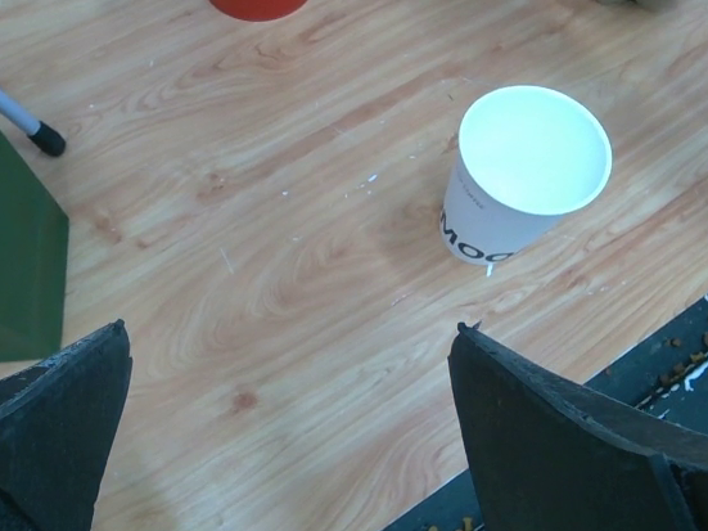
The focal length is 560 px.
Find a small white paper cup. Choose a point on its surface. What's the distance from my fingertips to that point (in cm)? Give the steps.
Where the fingertips would meet: at (290, 335), depth ≈ 14.9 cm
Small white paper cup: at (532, 165), depth ≈ 32.3 cm
Ahead = object depth - fingertip depth = 32.3 - 14.9 = 17.4 cm
Right of the fingertips ≈ 14.0 cm
Down from the fingertips ≈ -7.9 cm
Straight-line distance = √(ahead² + right² + down²) = √(17.4² + 14.0² + (-7.9)²) = 23.7 cm
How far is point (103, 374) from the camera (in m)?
0.125
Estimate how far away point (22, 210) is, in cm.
34.6
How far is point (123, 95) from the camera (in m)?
0.471
